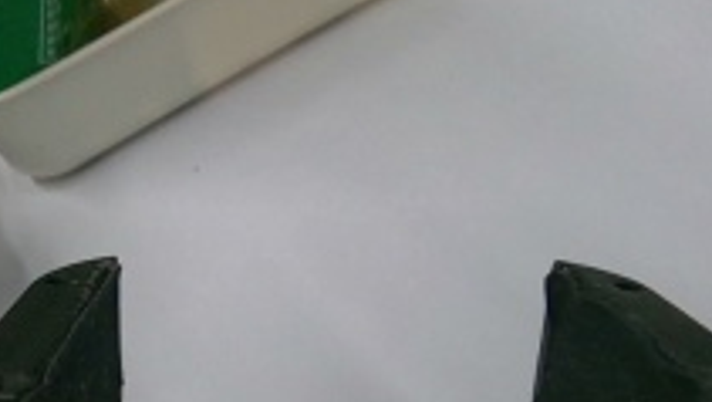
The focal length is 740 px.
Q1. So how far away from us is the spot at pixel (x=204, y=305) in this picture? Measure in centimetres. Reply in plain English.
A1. Seen from the camera, the spot at pixel (x=204, y=305) lies at a depth of 23.2 cm.

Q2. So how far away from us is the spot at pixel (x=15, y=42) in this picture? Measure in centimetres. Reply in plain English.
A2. Seen from the camera, the spot at pixel (x=15, y=42) lies at a depth of 24.1 cm.

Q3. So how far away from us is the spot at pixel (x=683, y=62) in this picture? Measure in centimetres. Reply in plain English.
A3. Seen from the camera, the spot at pixel (x=683, y=62) lies at a depth of 26.3 cm.

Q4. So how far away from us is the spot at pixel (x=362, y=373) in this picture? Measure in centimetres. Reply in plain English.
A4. Seen from the camera, the spot at pixel (x=362, y=373) lies at a depth of 20.5 cm.

